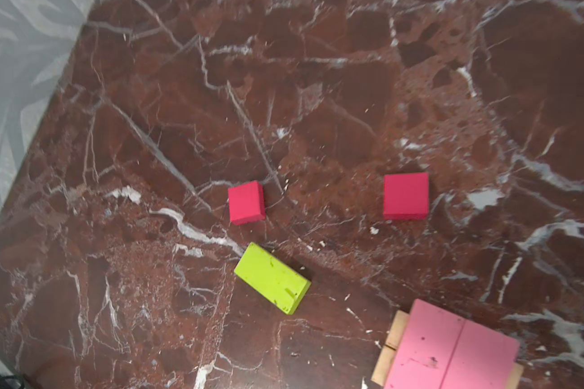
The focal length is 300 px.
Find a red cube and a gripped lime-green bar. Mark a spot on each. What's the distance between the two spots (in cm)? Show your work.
Red cube: pixel (244, 195), depth ≈ 27.8 cm
Gripped lime-green bar: pixel (265, 274), depth ≈ 25.6 cm
Offset in the image plane ≈ 6.8 cm
Depth offset = 27.8 - 25.6 = 2.2 cm
Distance = √(offset in the image plane² + depth offset²) = √(6.8² + 2.2²) = 7.1 cm
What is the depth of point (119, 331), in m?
0.319
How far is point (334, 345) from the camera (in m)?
0.240
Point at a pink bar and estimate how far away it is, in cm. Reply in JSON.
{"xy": [485, 355], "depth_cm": 18.1}
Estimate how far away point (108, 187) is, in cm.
36.5
